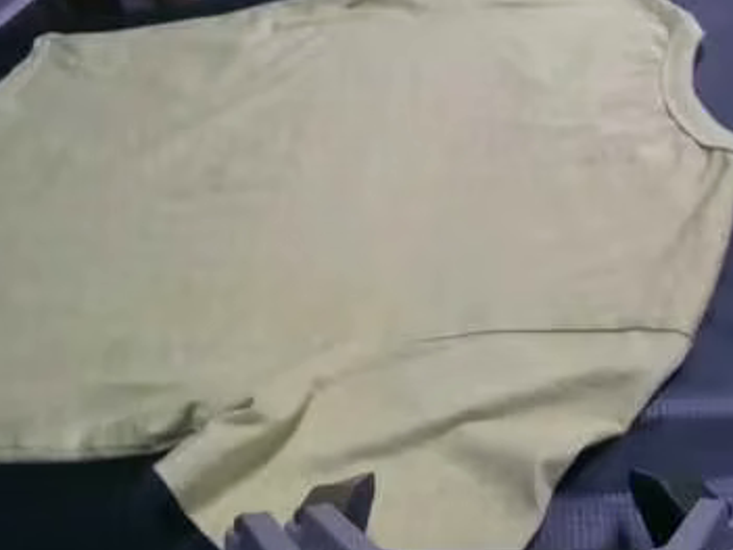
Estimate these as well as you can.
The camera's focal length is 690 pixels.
(1) Guess how far pixel (447,475) is from the lens.
A. 257 mm
B. 442 mm
C. 149 mm
Solution: A.
(2) Estimate the distance between the camera and pixel (15,488).
A. 128 mm
B. 511 mm
C. 322 mm
D. 203 mm
Solution: C.
(3) Give me the range from the camera to pixel (174,377).
A. 341 mm
B. 243 mm
Solution: A.
(4) Roughly how much farther back than pixel (450,222) is pixel (243,203)?
A. 127 mm
B. 470 mm
C. 66 mm
D. 245 mm
Solution: C.
(5) Find the depth of pixel (211,239).
A. 889 mm
B. 4029 mm
C. 1892 mm
D. 417 mm
Solution: D.
